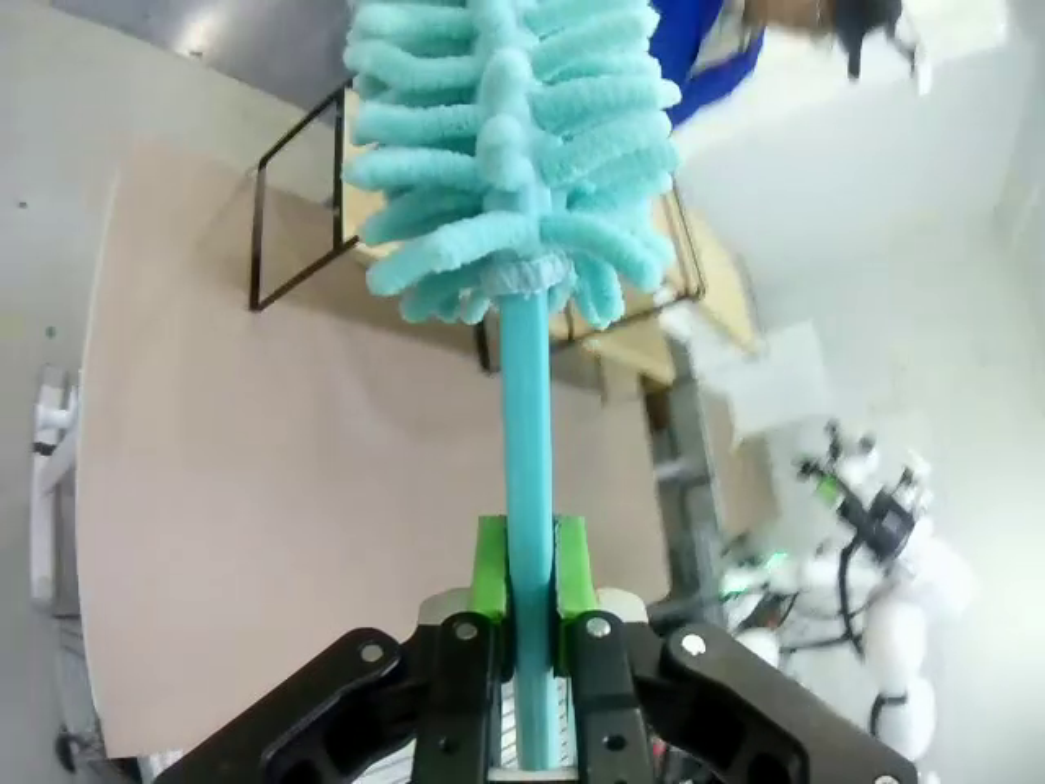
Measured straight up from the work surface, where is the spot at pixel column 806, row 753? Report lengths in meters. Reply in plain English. It's 0.508 m up.
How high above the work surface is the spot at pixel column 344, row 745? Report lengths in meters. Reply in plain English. Its height is 0.436 m.
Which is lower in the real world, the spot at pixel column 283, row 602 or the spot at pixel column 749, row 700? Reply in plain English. The spot at pixel column 283, row 602 is lower.
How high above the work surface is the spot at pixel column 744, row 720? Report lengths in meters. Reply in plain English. It's 0.496 m up.
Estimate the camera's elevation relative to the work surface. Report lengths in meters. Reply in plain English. It's 0.525 m up.
